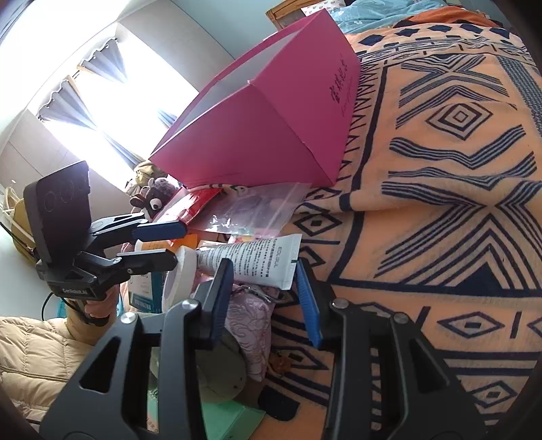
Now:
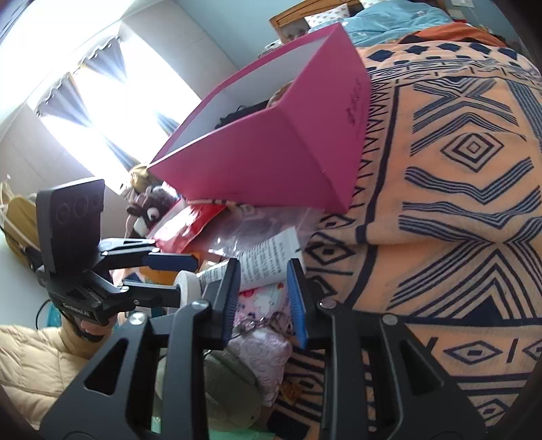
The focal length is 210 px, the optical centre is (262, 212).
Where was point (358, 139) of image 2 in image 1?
[344, 117]
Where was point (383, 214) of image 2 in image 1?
[369, 183]
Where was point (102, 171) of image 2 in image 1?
[106, 169]
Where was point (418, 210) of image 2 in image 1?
[403, 177]
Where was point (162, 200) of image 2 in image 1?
[164, 190]
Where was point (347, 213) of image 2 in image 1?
[334, 186]
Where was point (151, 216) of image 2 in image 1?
[153, 205]
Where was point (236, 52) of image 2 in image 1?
[235, 46]
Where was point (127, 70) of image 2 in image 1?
[126, 70]
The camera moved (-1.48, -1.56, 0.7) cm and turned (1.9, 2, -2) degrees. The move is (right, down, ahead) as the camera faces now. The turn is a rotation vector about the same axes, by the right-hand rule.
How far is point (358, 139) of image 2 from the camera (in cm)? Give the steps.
Same point in image 1: (344, 117)
Lens distortion: too large to triangulate
Estimated depth ~ 17.7 cm
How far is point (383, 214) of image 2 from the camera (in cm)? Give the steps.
Same point in image 1: (369, 183)
Lens distortion: too large to triangulate
Estimated depth ~ 13.6 cm
